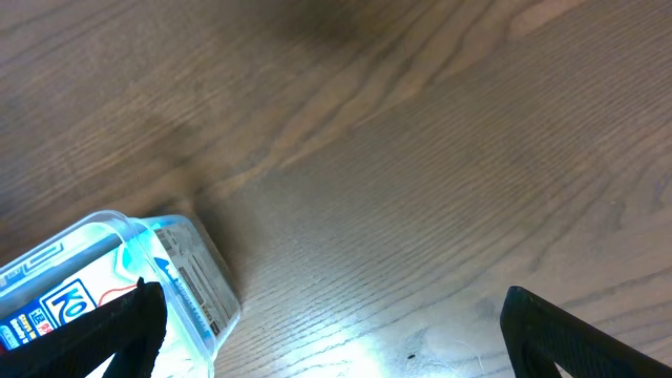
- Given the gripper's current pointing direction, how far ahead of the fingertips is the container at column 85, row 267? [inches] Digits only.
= 6.1
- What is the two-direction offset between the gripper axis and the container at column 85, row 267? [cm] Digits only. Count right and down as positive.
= [-20.6, 10.5]
